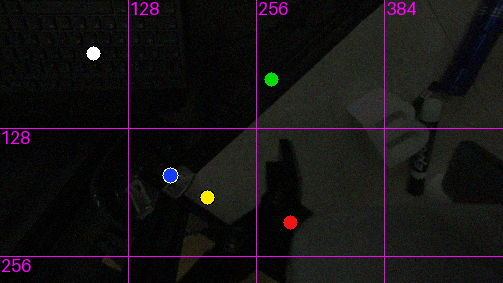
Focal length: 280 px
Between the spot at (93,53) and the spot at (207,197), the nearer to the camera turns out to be the spot at (207,197).
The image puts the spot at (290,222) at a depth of 9.6 cm.
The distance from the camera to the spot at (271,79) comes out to 27.3 cm.
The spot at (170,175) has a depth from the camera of 30.3 cm.
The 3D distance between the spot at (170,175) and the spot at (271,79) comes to 14.8 cm.
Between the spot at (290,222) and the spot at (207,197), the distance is 24.6 cm.
